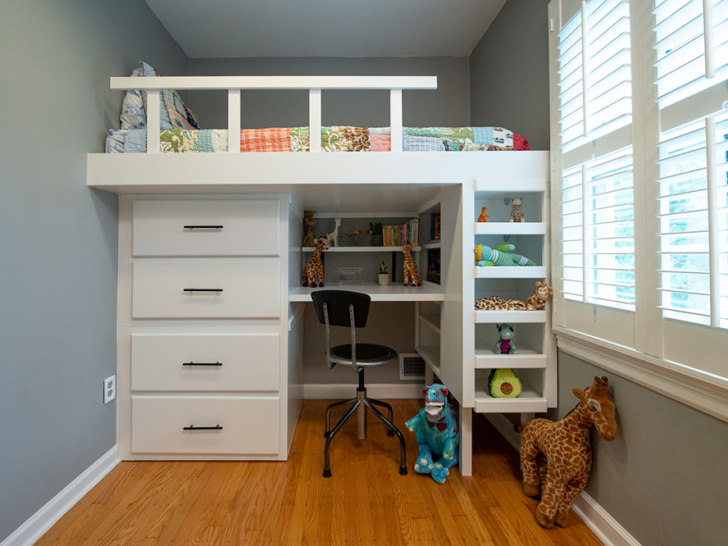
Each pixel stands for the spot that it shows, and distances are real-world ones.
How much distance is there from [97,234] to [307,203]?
1.12 metres

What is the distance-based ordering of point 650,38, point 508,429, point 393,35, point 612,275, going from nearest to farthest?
1. point 650,38
2. point 612,275
3. point 508,429
4. point 393,35

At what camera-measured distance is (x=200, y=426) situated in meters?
1.85

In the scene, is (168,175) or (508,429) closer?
(168,175)

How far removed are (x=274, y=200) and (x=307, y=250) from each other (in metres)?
0.80

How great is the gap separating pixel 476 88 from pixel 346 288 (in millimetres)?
1788

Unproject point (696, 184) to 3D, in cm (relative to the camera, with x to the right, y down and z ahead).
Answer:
(89, -24, 99)

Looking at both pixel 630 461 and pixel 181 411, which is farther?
pixel 181 411

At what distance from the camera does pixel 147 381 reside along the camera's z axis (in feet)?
6.10

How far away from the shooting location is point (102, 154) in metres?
1.64

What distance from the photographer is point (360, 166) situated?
1656mm

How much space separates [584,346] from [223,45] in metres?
2.99

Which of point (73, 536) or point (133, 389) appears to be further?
point (133, 389)

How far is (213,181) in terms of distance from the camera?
166cm

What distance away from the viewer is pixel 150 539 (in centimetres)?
135

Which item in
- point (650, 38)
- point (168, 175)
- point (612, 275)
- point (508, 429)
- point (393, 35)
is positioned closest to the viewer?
point (650, 38)

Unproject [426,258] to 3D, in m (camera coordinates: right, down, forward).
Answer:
(0.47, -0.11, 2.80)

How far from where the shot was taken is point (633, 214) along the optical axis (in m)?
1.20

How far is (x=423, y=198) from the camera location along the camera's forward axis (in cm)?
213

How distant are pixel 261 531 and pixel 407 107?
9.11ft

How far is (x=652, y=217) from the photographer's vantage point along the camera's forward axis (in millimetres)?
1120

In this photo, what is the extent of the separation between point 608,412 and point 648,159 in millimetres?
840

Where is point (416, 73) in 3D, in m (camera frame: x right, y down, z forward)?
(0.41, -1.56, 2.90)
